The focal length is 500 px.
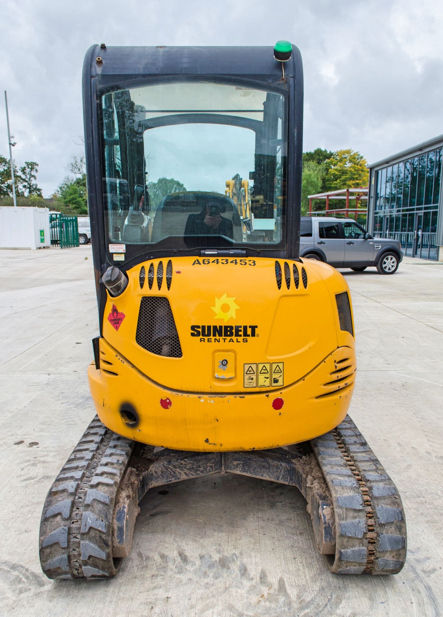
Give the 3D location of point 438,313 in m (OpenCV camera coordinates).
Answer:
(4.15, 0.10, 9.49)

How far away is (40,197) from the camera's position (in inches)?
2404

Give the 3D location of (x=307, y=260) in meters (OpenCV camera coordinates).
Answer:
(0.56, -0.31, 3.23)

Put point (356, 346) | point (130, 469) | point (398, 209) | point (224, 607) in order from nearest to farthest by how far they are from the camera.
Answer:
1. point (224, 607)
2. point (130, 469)
3. point (356, 346)
4. point (398, 209)

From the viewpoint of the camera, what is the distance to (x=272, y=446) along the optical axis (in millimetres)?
2641

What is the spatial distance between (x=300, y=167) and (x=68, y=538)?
235cm

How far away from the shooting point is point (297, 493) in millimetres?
3434

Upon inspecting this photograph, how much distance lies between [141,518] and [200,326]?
1.44m

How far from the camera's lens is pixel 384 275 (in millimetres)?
16078

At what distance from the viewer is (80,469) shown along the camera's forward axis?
8.96 ft

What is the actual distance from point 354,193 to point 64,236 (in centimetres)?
2588

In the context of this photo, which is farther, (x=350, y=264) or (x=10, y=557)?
(x=350, y=264)

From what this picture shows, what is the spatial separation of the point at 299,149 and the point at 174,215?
0.84m

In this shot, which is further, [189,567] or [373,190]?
[373,190]

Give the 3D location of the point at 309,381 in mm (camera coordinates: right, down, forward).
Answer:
(461, 384, 2617)

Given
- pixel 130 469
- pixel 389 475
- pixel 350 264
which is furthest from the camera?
pixel 350 264

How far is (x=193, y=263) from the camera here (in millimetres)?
2723

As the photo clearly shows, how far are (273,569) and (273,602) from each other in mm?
230

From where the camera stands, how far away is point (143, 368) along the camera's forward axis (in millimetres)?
2588

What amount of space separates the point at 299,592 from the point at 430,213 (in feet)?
80.6

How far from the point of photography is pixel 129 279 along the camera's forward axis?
2.68 m

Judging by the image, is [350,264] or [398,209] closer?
[350,264]

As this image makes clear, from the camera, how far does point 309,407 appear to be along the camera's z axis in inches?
104
